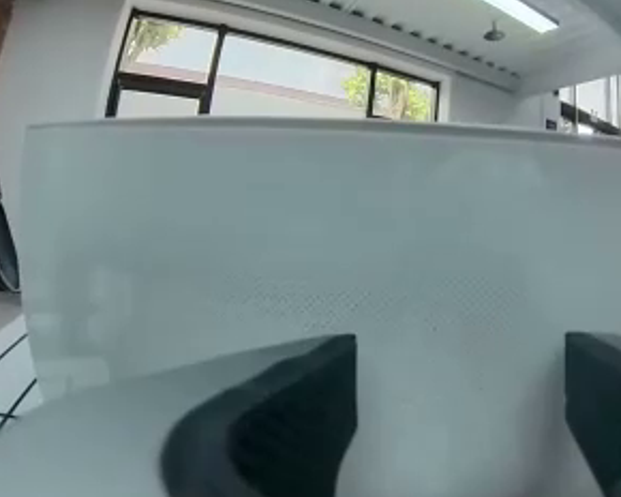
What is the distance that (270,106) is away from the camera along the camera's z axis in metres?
3.139

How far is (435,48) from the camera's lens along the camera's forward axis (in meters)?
3.033

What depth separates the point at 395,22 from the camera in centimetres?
277.3

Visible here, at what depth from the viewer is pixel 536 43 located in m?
2.445

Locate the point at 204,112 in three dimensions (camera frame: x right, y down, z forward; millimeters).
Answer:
(-1036, -1180, 3013)

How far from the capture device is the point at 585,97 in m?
3.766

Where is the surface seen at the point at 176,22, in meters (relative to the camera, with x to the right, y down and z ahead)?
(-1.437, -1.969, 2.794)

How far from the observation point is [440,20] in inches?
99.93

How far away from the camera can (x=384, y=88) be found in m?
3.348

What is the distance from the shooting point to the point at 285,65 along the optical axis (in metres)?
3.097

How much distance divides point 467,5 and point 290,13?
66.02 inches

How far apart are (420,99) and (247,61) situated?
1991 millimetres

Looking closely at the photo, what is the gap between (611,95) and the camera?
3662 mm

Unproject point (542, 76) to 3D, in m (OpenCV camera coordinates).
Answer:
(2.771, -2.182, 2.942)

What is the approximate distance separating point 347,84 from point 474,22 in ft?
4.933
